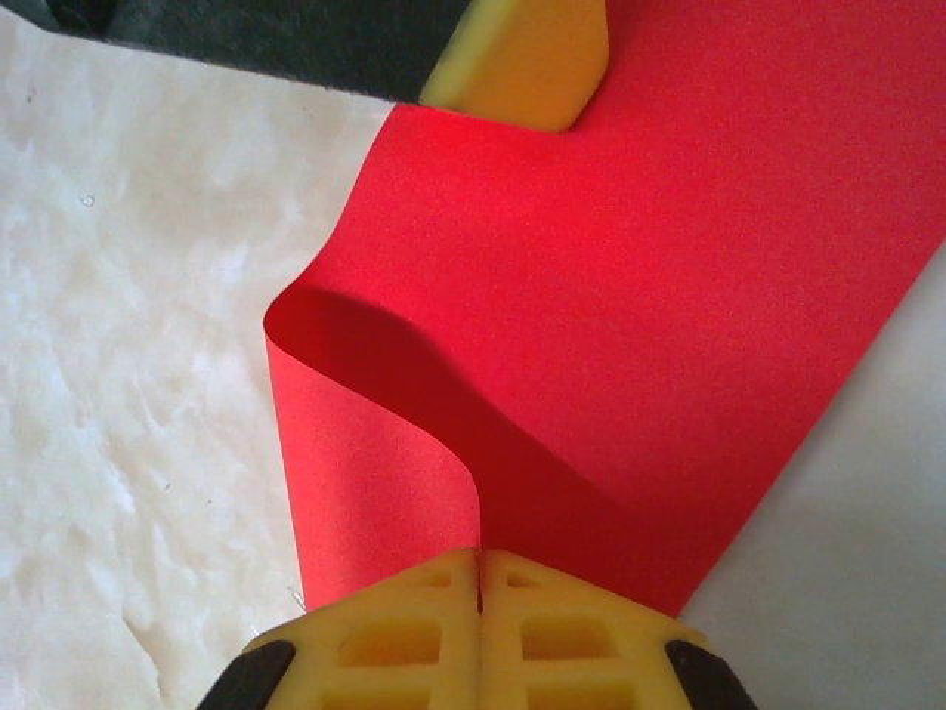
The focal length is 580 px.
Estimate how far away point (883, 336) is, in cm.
8.1
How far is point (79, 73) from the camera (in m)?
0.185
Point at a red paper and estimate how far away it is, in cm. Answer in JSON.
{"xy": [599, 324], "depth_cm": 9.9}
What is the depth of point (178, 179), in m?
0.157
